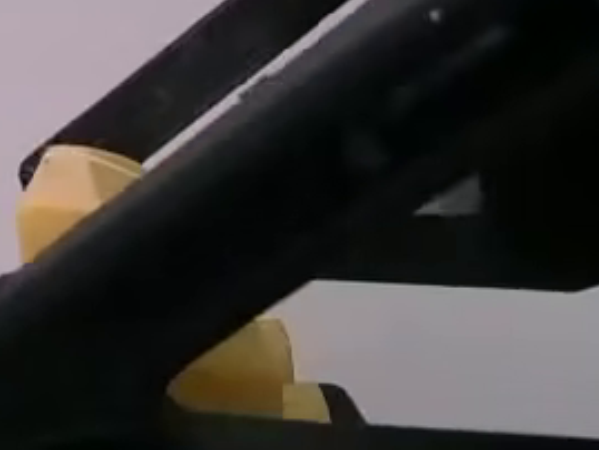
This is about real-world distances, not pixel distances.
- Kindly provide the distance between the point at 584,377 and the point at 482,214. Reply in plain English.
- The distance separating the point at 584,377 and the point at 482,214 is roughly 195 millimetres.
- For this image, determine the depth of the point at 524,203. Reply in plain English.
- Measured from the camera, the point at 524,203 is 124 millimetres away.
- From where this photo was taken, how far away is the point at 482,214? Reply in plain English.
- The depth at the point at 482,214 is 125 millimetres.
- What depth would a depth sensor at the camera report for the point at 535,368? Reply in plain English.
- The point at 535,368 appears at a camera distance of 301 millimetres.
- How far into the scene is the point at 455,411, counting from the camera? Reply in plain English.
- From the viewpoint of this photo, the point at 455,411 is 288 millimetres away.
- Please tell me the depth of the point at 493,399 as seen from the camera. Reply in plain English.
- From the viewpoint of this photo, the point at 493,399 is 292 millimetres away.
